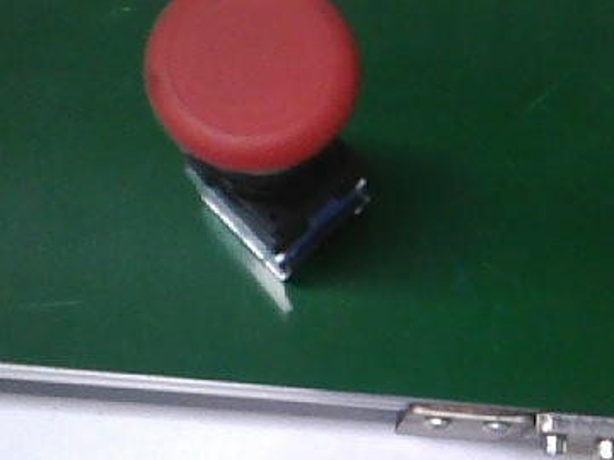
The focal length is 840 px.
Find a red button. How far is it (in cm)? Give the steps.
Location: (251, 51)
Edges: (145, 69), (357, 69)
Size in the image = 357 − 145 = 212 px
Real size ≈ 3.8 cm
Distance = focal length × real size ÷ size in the image = 840 × 3.8 ÷ 212 = 15.1 cm
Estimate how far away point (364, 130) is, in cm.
22.7
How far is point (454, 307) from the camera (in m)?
0.220
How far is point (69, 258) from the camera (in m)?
0.216
